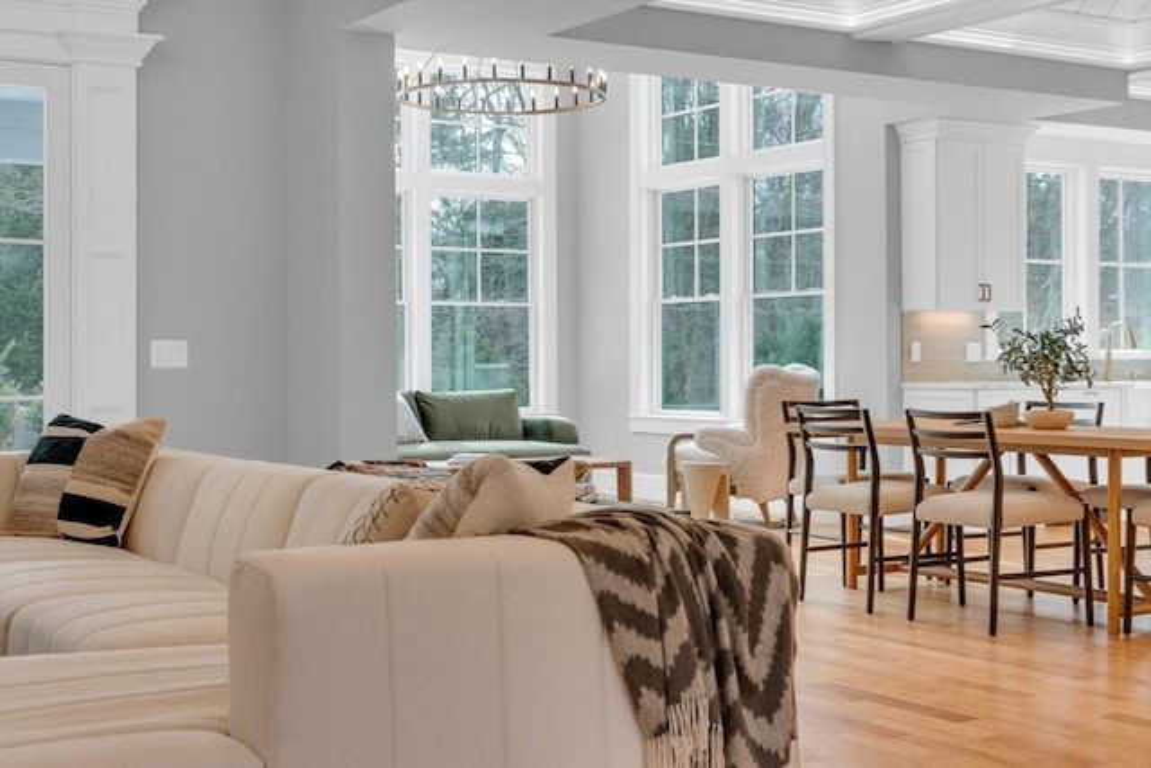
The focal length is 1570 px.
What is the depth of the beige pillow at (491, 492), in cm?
311.3
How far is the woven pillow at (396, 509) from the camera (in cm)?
333.2
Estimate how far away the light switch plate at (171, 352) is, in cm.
663.7
